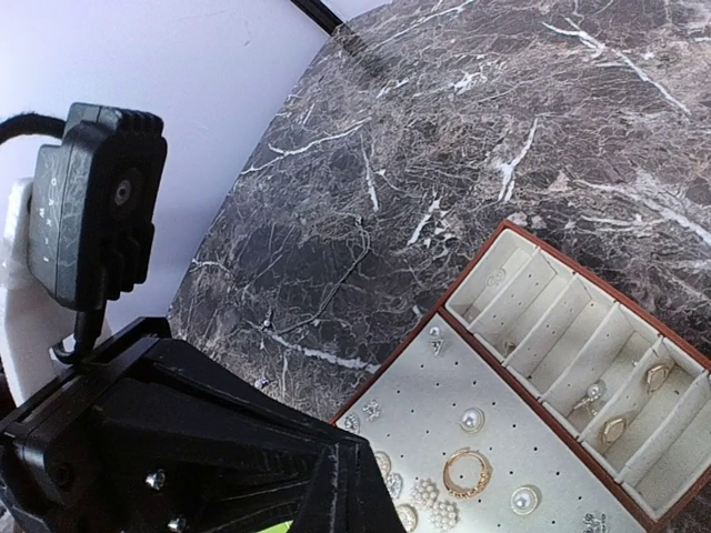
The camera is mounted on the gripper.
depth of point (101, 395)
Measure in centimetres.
About 8.8 cm.

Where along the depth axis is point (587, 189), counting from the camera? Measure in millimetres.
About 183 mm.

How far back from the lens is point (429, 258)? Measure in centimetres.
About 24.6 cm.

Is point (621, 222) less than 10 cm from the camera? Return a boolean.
False

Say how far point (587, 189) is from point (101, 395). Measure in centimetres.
About 24.0 cm.

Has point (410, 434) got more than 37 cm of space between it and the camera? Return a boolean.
False

